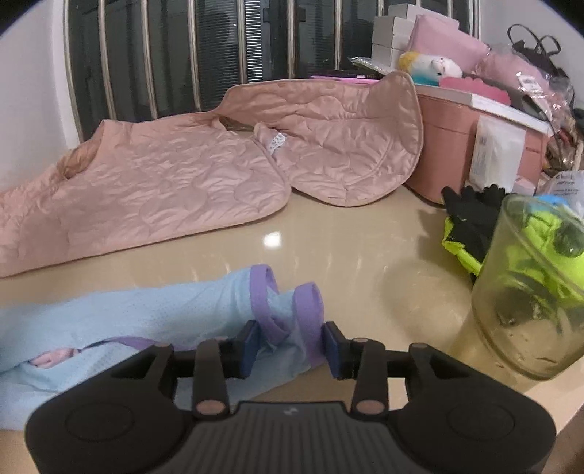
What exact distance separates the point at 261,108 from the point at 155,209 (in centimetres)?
37.0

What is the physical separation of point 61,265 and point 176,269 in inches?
6.47

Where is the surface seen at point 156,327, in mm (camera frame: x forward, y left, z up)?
(142, 79, -38)

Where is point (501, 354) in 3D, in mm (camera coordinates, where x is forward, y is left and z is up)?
(92, -96, -42)

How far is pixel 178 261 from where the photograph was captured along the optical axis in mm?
233

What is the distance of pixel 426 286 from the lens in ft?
0.669

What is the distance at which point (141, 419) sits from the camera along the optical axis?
4.6 cm

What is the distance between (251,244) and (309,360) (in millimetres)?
141

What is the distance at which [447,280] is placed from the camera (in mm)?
207

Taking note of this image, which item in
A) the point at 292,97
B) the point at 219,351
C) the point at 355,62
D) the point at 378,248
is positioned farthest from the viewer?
the point at 355,62

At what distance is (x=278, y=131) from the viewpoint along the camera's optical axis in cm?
53.9

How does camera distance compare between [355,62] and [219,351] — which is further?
[355,62]

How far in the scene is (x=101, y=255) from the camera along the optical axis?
0.792 ft

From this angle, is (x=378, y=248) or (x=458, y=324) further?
(x=378, y=248)

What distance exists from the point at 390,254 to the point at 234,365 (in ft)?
0.625

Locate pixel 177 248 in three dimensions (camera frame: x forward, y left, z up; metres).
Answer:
(0.246, 0.111, 0.014)

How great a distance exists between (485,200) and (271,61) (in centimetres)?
76.5

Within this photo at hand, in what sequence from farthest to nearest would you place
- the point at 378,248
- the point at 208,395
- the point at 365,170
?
the point at 365,170
the point at 378,248
the point at 208,395

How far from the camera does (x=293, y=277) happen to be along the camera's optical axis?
0.708ft

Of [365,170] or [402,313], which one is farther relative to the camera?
[365,170]

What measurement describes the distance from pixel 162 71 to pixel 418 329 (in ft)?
2.742

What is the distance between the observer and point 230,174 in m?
0.357

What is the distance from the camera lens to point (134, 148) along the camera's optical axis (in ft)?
1.815
